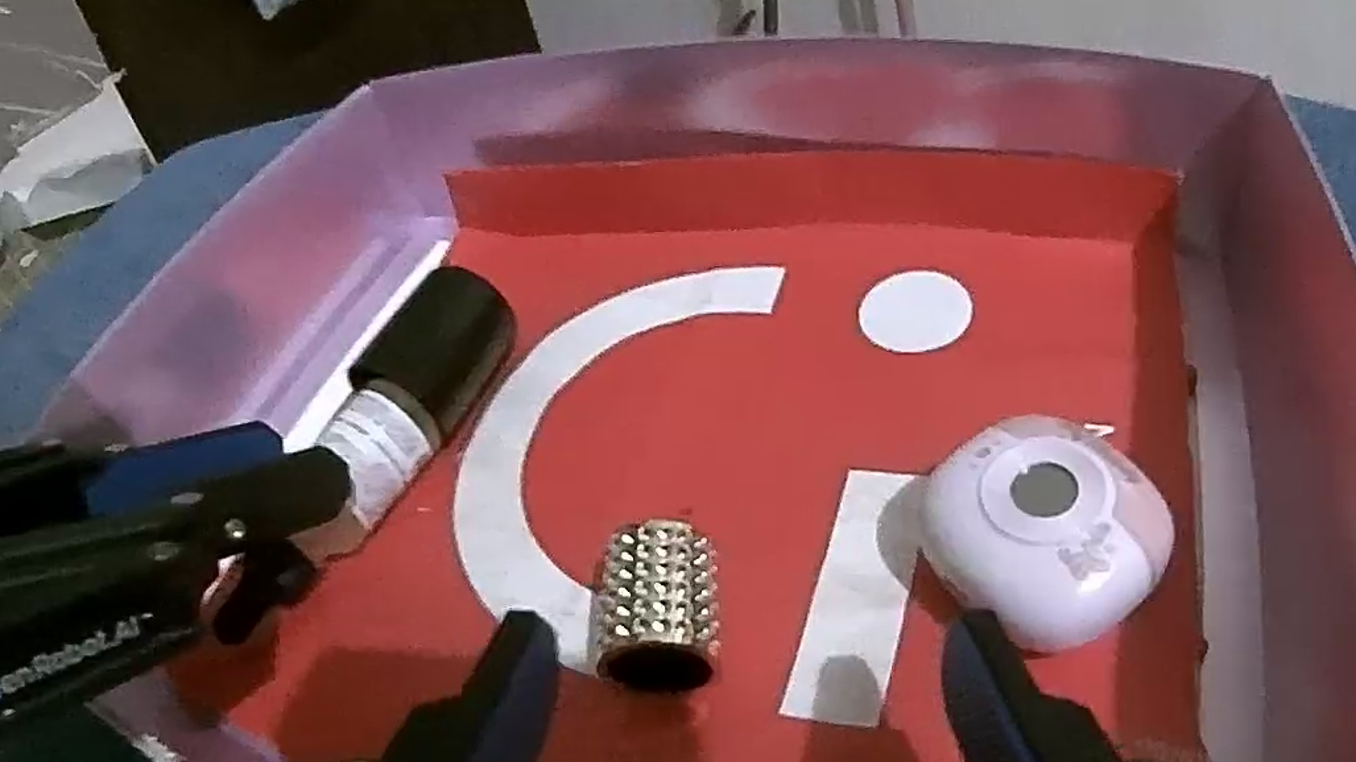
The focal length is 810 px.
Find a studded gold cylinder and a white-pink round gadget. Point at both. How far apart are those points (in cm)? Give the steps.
Studded gold cylinder: pixel (652, 621), depth ≈ 15.0 cm
White-pink round gadget: pixel (1041, 520), depth ≈ 14.6 cm
Offset across the image ≈ 7.6 cm
Depth offset = 15.0 − 14.6 = 0.4 cm
Total distance = √(offset across the image² + depth offset²) = √(7.6² + 0.4²) = 7.6 cm
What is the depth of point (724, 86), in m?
0.235
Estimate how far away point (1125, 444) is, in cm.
18.1
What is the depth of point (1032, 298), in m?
0.219
